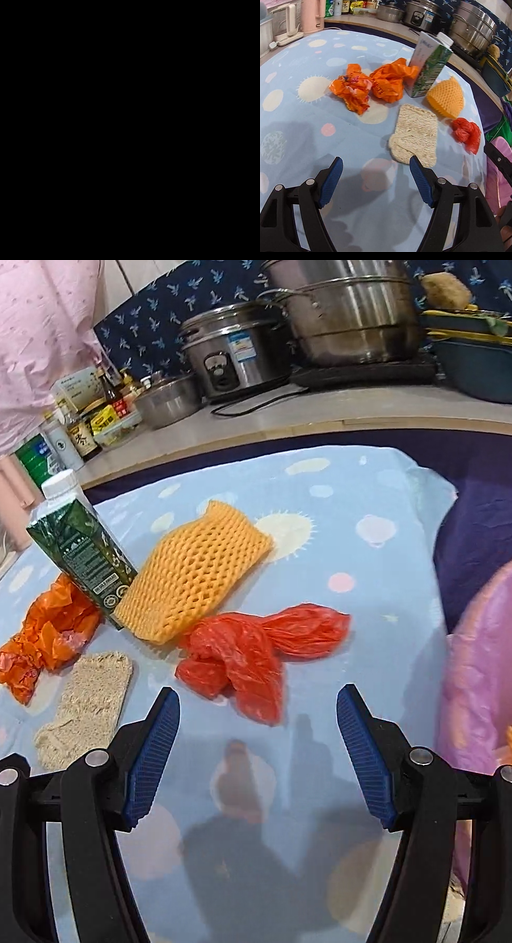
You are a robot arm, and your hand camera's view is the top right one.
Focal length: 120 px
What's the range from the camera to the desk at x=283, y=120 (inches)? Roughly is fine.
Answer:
around 5 inches
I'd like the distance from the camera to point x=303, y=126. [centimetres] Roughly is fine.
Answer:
around 13 centimetres
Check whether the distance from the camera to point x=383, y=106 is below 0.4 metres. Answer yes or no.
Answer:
yes
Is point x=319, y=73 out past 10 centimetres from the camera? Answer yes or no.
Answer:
yes
